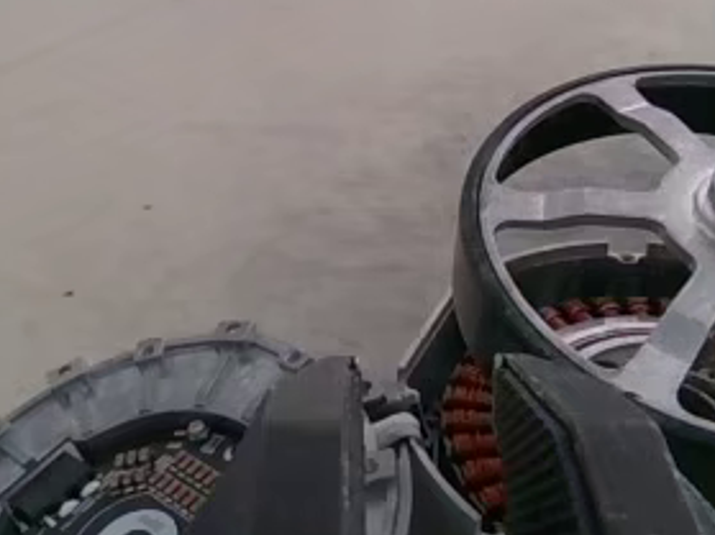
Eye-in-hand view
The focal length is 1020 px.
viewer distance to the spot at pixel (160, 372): 17.6 cm.
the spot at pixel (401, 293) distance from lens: 24.1 cm.
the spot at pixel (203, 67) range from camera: 36.7 cm.
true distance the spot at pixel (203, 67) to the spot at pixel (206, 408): 22.2 cm.
